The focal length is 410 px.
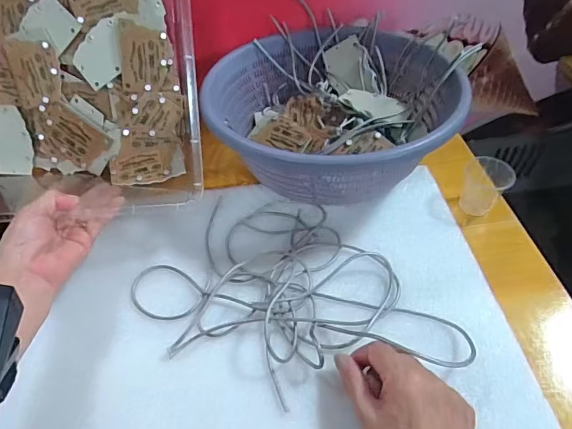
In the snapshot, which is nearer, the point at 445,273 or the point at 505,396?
the point at 505,396

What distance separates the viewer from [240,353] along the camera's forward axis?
0.39 metres

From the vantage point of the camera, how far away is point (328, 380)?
37.5 centimetres

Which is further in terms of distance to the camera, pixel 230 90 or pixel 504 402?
pixel 230 90

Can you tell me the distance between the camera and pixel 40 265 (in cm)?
36.5

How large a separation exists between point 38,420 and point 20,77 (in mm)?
388

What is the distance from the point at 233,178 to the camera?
0.56 meters

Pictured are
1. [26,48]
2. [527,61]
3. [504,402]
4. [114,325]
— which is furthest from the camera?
[527,61]

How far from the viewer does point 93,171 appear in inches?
20.13

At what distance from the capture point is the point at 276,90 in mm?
606

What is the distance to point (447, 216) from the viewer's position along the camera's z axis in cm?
49.5

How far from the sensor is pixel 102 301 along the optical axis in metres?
0.43

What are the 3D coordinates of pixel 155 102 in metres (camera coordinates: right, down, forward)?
(-0.164, -0.141, 0.509)

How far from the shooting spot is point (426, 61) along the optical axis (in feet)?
1.77

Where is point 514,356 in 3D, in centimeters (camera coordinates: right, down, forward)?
(20.7, 12.9, 38.9)

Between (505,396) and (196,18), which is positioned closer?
(505,396)

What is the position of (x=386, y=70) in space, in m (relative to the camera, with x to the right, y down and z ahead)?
(0.137, -0.199, 0.579)

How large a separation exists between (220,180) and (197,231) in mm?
98

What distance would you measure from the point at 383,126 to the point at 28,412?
0.48 m

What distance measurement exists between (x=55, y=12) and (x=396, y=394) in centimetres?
54.3

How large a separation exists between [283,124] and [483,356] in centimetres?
35.2

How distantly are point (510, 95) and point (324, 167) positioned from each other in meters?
0.47

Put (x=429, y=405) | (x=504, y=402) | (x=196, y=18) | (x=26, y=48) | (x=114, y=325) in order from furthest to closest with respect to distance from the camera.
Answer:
(x=196, y=18)
(x=26, y=48)
(x=114, y=325)
(x=504, y=402)
(x=429, y=405)
